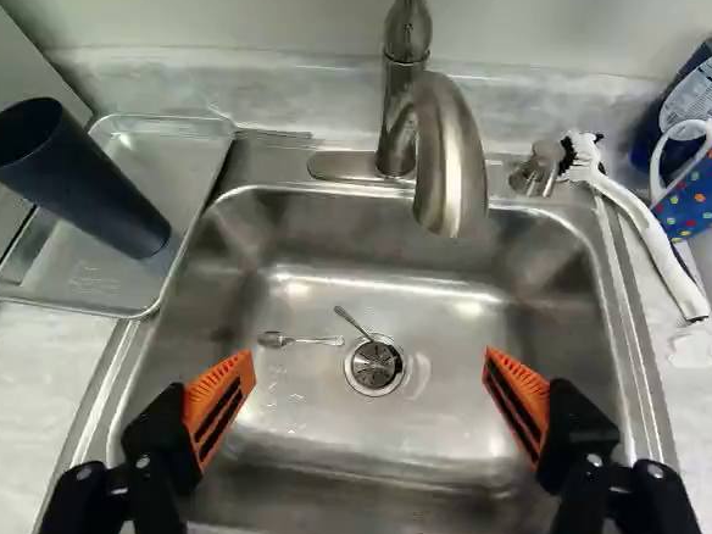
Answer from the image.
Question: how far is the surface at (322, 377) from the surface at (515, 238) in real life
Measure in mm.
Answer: Around 376mm

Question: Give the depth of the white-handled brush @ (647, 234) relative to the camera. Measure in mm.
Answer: Around 357mm

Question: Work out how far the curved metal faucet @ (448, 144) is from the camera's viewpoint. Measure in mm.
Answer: Around 187mm

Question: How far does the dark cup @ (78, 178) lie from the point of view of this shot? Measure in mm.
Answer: Around 273mm

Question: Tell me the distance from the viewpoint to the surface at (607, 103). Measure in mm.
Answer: Around 386mm

